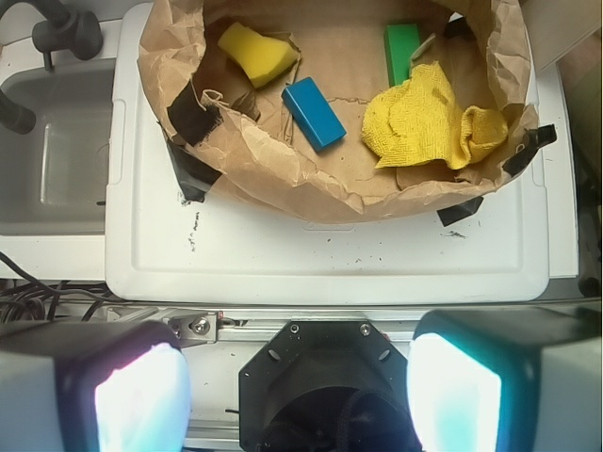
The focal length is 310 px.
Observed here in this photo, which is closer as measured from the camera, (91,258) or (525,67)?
(525,67)

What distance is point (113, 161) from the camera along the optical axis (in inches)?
11.51

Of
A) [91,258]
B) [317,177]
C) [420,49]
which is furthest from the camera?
[91,258]

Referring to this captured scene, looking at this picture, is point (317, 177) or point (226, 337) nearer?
point (317, 177)

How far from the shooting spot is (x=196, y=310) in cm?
27.8

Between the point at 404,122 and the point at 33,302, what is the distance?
1.290 ft

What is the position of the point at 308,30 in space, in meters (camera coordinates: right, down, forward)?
(0.021, -0.193, 0.292)

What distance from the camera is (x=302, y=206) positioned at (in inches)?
7.03

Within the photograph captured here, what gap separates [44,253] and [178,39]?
0.268 m

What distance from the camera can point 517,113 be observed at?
19.4cm

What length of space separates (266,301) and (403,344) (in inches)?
5.20

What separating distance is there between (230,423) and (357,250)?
0.693 feet

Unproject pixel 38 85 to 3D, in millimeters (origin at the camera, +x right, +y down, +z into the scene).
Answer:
(-286, -168, 329)

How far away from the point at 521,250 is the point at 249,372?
0.278 metres

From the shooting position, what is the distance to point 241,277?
283 mm

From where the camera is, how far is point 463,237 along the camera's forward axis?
28.6 centimetres

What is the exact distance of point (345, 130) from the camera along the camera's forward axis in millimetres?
290

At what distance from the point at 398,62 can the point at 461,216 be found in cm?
15.0

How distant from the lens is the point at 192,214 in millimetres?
289

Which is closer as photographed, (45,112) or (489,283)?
(489,283)

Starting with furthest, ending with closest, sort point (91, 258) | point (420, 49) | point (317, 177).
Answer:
point (91, 258), point (420, 49), point (317, 177)

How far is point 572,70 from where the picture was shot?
296 millimetres

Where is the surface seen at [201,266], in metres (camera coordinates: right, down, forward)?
(-0.079, 0.033, 0.285)
